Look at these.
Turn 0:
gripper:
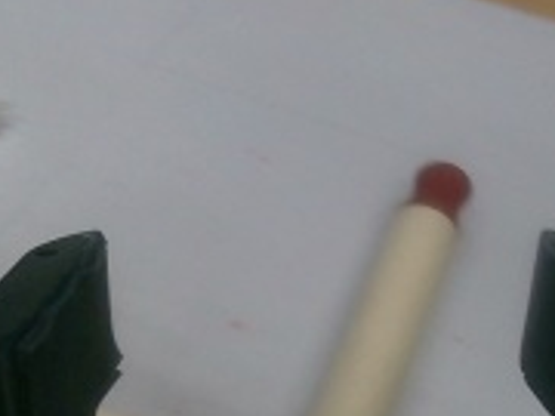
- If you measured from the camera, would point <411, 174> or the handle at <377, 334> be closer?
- the handle at <377, 334>
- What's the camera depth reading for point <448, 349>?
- 21.9 centimetres
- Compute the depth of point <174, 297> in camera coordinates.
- 21.5 centimetres
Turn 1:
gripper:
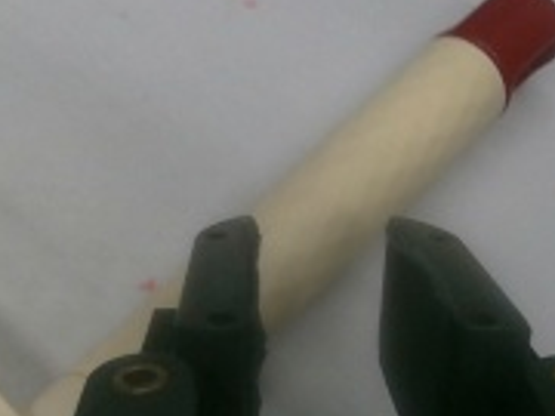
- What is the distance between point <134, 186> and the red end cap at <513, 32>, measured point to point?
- 9.5 centimetres
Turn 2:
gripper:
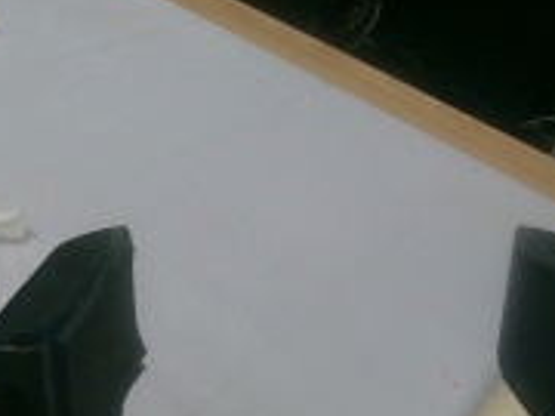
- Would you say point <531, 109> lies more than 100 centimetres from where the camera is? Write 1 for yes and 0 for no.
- 1
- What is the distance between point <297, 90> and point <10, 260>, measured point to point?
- 24.0 centimetres
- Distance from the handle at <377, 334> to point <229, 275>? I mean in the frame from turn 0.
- 5.3 centimetres
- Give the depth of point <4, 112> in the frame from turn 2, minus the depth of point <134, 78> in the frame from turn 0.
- 7.7 centimetres
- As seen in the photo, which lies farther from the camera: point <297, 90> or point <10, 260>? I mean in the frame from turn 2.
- point <297, 90>
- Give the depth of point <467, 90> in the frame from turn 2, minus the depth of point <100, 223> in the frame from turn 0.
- 160.9 centimetres
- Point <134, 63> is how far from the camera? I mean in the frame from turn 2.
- 44.1 centimetres
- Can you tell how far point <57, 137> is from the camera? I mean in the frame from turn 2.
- 35.8 centimetres
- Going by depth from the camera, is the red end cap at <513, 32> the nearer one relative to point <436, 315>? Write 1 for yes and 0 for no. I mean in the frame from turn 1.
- 0
